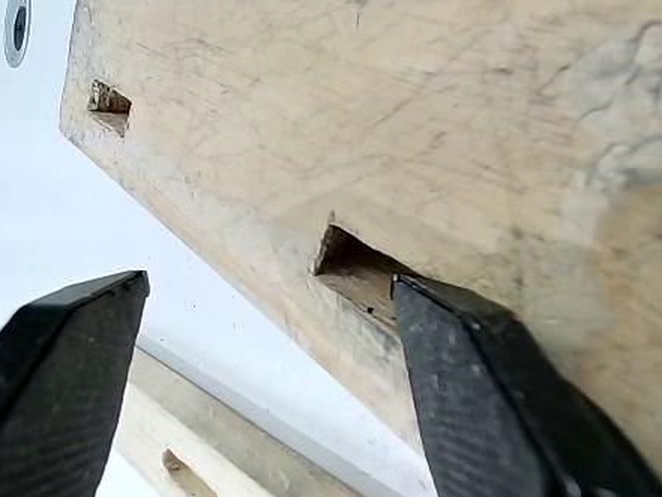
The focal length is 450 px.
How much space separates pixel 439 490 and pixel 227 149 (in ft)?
0.321

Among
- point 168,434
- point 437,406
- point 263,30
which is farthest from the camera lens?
point 168,434

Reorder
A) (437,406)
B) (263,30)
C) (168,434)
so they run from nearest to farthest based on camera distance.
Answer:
(437,406), (263,30), (168,434)

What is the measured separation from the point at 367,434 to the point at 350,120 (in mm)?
79

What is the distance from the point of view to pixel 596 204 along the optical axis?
7.9cm

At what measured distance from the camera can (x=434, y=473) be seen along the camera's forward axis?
3.15 inches

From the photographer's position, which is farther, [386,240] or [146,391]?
[146,391]

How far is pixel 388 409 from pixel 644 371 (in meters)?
0.045

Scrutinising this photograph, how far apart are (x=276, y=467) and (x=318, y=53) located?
0.116m

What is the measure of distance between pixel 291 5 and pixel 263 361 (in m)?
0.102

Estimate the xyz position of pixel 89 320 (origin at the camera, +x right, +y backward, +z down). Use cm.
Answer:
(-3.9, -7.0, 1.2)

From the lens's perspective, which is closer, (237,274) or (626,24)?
(626,24)

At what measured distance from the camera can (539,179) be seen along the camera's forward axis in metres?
0.083

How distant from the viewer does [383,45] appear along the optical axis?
99 millimetres

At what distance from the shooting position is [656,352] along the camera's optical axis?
2.91 inches

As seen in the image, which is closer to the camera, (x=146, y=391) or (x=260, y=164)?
(x=260, y=164)

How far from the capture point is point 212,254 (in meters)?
0.136

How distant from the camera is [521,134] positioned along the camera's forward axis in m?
0.085

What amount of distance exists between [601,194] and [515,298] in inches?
0.84

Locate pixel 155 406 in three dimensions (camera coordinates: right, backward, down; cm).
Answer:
(-7.0, -17.3, 6.3)

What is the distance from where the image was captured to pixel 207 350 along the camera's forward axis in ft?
0.536

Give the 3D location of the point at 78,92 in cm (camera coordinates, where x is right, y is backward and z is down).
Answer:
(-10.4, -18.0, -6.4)

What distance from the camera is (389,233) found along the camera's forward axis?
9.9cm
